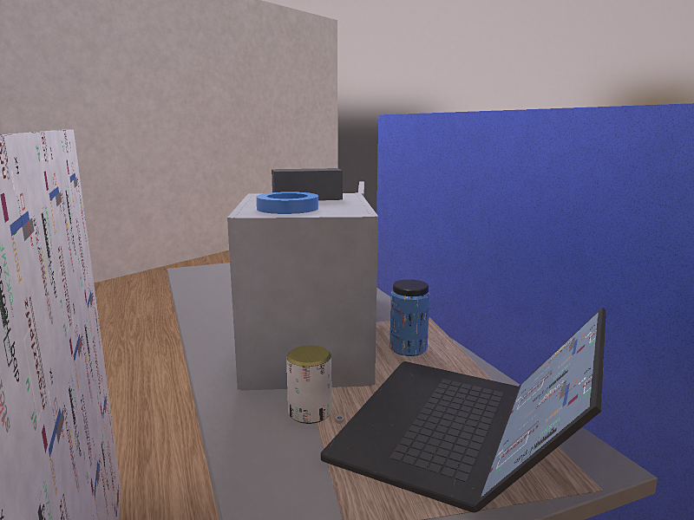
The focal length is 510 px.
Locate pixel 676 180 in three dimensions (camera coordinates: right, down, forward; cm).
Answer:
(56.0, -13.5, 86.2)

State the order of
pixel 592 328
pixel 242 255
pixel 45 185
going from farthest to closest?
pixel 45 185 > pixel 242 255 > pixel 592 328

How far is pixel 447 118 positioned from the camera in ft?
4.845

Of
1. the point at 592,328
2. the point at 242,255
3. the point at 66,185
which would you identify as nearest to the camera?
the point at 592,328

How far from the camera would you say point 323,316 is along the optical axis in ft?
2.985

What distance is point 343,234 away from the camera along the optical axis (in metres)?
0.873

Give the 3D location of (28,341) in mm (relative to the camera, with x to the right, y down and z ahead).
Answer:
(-466, 120, 740)

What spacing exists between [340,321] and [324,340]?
0.046 metres

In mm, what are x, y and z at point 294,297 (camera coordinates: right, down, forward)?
(-93, 67, 897)

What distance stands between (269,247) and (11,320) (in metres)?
0.383

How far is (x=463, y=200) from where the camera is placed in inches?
56.67

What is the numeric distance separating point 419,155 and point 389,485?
1165 millimetres

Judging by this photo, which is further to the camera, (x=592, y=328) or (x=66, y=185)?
(x=66, y=185)

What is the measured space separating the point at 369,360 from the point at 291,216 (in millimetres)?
302

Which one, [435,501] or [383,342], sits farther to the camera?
[383,342]

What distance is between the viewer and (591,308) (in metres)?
1.056

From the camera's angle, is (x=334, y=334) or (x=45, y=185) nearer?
(x=334, y=334)

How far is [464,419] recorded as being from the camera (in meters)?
0.821

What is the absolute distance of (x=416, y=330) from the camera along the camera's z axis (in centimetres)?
105.5

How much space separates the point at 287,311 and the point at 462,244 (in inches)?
28.60

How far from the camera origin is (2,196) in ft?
2.236

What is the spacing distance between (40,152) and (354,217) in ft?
2.064

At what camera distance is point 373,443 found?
2.500 ft
